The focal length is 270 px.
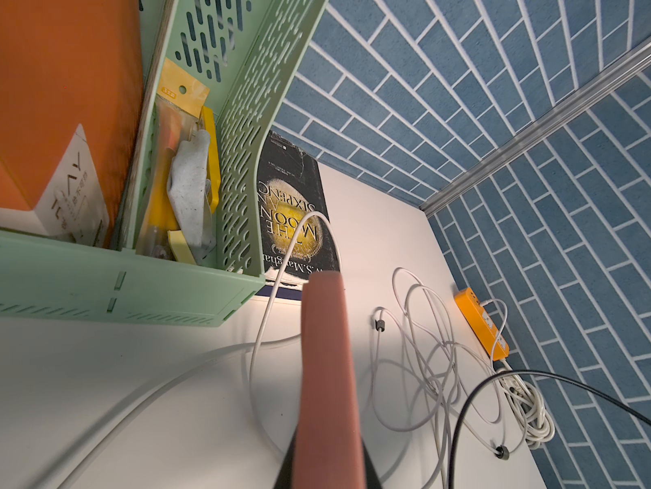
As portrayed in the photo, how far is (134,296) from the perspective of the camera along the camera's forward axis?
17.4 cm

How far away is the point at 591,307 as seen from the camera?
0.545 meters

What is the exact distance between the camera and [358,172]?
24.09 inches

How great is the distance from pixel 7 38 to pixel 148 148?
7.13 inches

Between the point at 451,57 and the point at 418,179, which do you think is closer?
the point at 451,57

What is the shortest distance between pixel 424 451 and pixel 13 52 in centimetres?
46.2

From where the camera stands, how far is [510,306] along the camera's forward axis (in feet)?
2.129

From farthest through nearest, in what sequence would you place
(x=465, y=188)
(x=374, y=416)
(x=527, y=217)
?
(x=465, y=188) → (x=527, y=217) → (x=374, y=416)

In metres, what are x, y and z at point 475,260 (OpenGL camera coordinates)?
(0.397, -0.043, -0.716)

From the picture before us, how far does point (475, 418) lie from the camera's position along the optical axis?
1.487ft

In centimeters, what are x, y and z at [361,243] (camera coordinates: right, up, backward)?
(6.3, -0.1, -47.5)

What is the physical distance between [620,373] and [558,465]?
0.732 ft

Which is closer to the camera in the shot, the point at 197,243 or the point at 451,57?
the point at 197,243

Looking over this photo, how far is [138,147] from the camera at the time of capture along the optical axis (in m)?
0.205

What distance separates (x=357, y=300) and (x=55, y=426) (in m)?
0.315

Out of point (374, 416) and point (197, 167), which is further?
point (374, 416)

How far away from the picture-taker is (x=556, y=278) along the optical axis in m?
0.591

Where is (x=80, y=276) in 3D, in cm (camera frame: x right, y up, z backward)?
(-13.1, -1.6, -14.6)

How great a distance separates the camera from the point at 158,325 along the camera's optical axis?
0.216 m

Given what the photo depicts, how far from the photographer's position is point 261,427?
22.6 centimetres

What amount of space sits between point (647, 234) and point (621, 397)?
11.41 inches

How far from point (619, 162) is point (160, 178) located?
791 millimetres

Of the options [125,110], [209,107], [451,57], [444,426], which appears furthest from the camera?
[451,57]
